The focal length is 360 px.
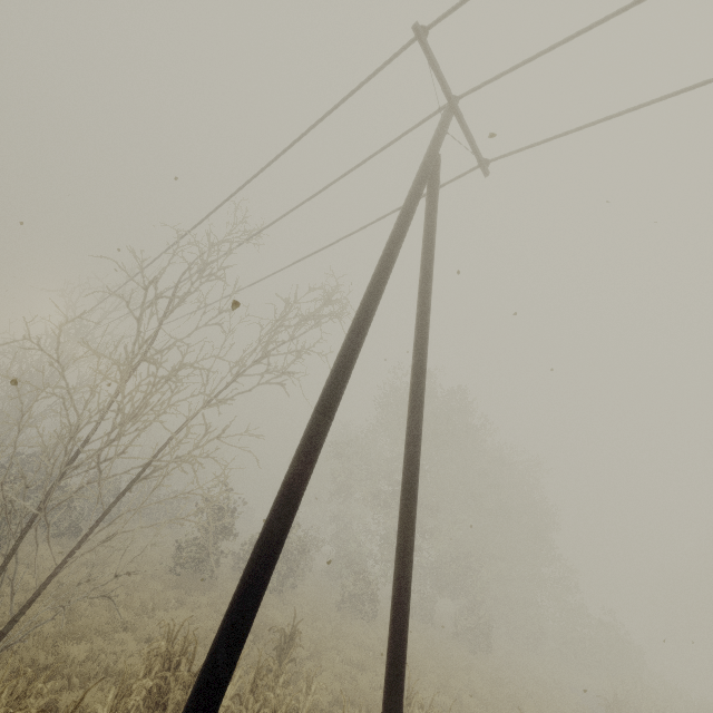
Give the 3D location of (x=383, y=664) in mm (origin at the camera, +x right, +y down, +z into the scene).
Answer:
(1074, 12117, 14023)

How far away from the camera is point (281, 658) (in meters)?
9.35

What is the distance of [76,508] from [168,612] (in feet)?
21.5

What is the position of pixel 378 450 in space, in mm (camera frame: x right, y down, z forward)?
(1988, 8615, 32625)

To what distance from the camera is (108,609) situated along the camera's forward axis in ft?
34.8

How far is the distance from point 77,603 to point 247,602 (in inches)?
440

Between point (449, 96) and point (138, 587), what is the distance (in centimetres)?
1720

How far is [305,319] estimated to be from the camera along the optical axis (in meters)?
11.8

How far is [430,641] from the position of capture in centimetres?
1920

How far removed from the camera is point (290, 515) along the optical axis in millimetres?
3480

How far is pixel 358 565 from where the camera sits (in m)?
25.2

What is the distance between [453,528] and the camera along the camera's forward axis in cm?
2469

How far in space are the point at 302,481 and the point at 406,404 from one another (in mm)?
27550

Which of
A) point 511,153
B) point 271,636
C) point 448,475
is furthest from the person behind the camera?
point 448,475

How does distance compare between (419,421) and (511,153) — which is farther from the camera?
(511,153)

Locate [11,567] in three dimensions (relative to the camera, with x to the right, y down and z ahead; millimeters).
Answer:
(-10480, 6417, 10836)

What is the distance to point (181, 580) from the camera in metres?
14.5

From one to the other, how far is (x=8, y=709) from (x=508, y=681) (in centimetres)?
2031

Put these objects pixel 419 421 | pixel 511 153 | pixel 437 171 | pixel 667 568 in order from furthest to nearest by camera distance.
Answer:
pixel 667 568 → pixel 511 153 → pixel 437 171 → pixel 419 421

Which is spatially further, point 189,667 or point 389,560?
point 389,560

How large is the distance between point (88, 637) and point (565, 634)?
31938mm

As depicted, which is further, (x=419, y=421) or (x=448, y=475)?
(x=448, y=475)
